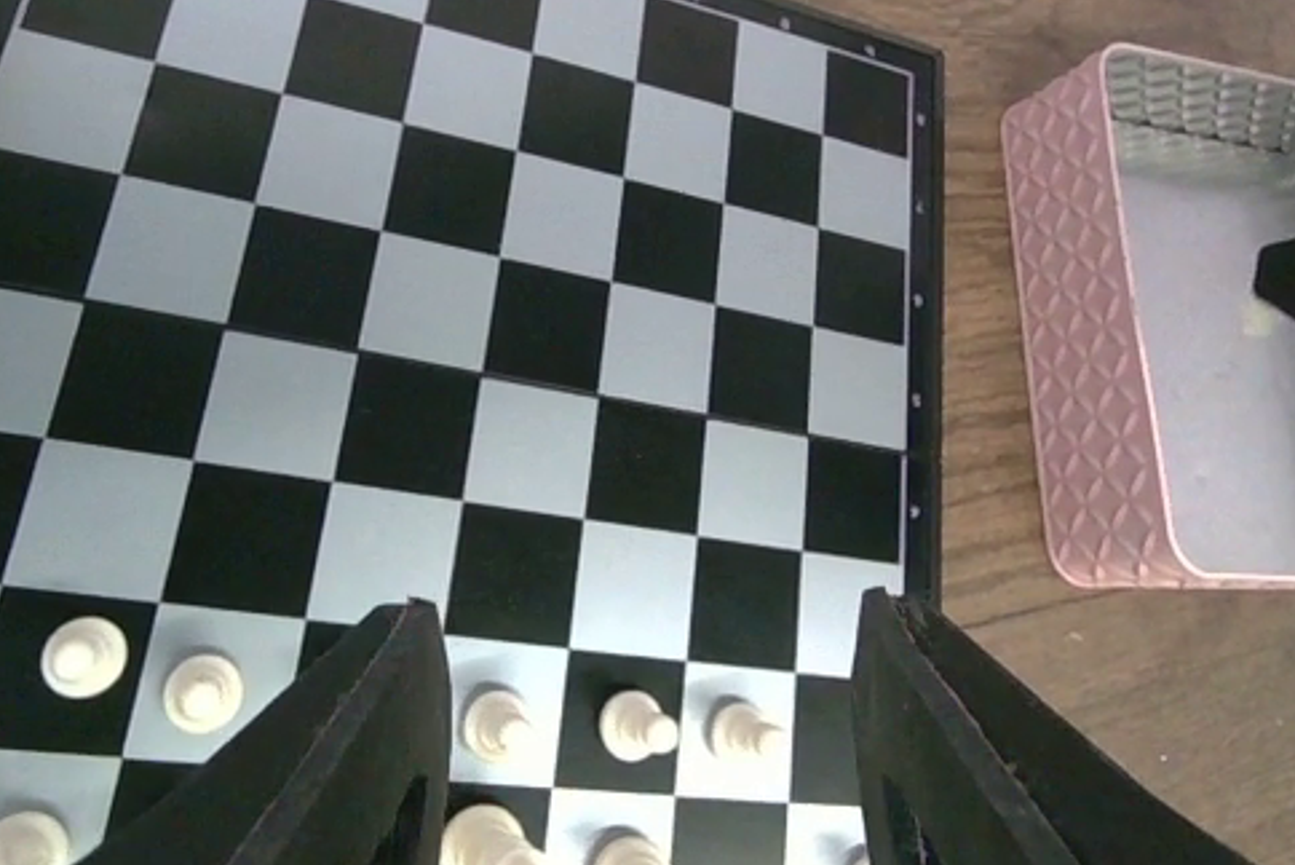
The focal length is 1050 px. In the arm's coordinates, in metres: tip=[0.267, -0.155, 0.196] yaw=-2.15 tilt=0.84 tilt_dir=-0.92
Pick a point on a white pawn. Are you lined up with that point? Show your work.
White pawn: at (640, 732)
Where the gripper would land if it went straight down: (407, 655)
Offset right in the picture ~ 0.056 m
Offset up in the picture ~ -0.017 m
Picture right, in the arm's axes = (cos(yaw), sin(yaw)) = (cos(-2.15), sin(-2.15)) = (-0.547, -0.837)
Picture up, in the arm's axes = (-sin(yaw), cos(yaw)) = (0.837, -0.547)
Move = offset right * picture right + offset up * picture up = 0.056 * (-0.547, -0.837) + (-0.017) * (0.837, -0.547) = (-0.045, -0.038) m
New position = tip + move = (0.267, -0.155) + (-0.045, -0.038) = (0.222, -0.193) m
Length of the move = sqrt((-0.045)**2 + (-0.038)**2) = 0.059 m
Lined up (within 0.02 m)? 0.059 >= 0.02, so no
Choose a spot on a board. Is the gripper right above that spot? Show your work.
Board: at (354, 242)
Where the gripper would land if it went straight down: (407, 655)
Offset right in the picture ~ -0.020 m
Offset up in the picture ~ 0.099 m
Picture right, in the arm's axes = (cos(yaw), sin(yaw)) = (cos(-2.15), sin(-2.15)) = (-0.547, -0.837)
Picture up, in the arm's axes = (-sin(yaw), cos(yaw)) = (0.837, -0.547)
Move = offset right * picture right + offset up * picture up = -0.020 * (-0.547, -0.837) + 0.099 * (0.837, -0.547) = (0.094, -0.037) m
New position = tip + move = (0.267, -0.155) + (0.094, -0.037) = (0.361, -0.192) m
Length of the move = sqrt(0.094**2 + (-0.037)**2) = 0.101 m
Lined up (within 0.02 m)? 0.101 >= 0.02, so no
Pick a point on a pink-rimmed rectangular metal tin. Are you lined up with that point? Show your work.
Pink-rimmed rectangular metal tin: at (1216, 451)
Where the gripper would land if it went straight down: (407, 655)
Offset right in the picture ~ 0.278 m
Offset up in the picture ~ 0.065 m
Picture right, in the arm's axes = (cos(yaw), sin(yaw)) = (cos(-2.15), sin(-2.15)) = (-0.547, -0.837)
Picture up, in the arm's axes = (-sin(yaw), cos(yaw)) = (0.837, -0.547)
Move = offset right * picture right + offset up * picture up = 0.278 * (-0.547, -0.837) + 0.065 * (0.837, -0.547) = (-0.098, -0.268) m
New position = tip + move = (0.267, -0.155) + (-0.098, -0.268) = (0.169, -0.423) m
Length of the move = sqrt((-0.098)**2 + (-0.268)**2) = 0.285 m
Lined up (within 0.02 m)? 0.285 >= 0.02, so no
